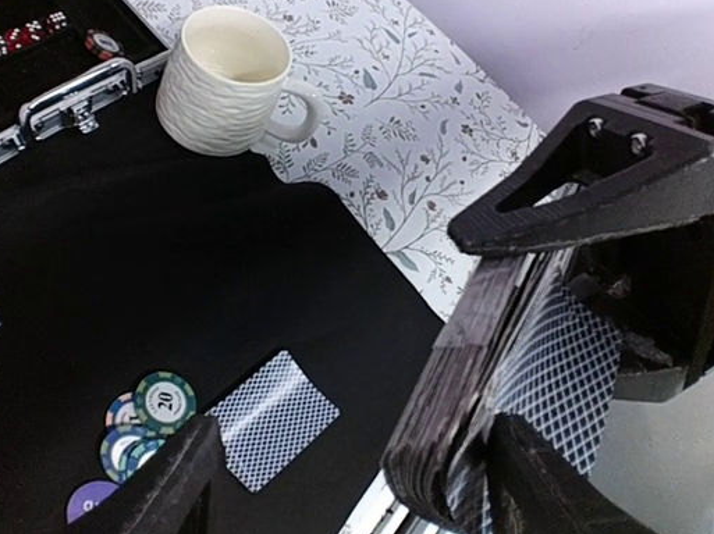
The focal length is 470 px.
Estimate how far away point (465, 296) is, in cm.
11.5
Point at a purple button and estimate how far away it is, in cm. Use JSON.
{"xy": [88, 494], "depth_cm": 21.2}
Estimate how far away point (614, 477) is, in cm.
38.9
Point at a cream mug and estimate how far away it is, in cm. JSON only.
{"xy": [224, 81], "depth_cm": 31.2}
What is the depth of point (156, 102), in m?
0.361
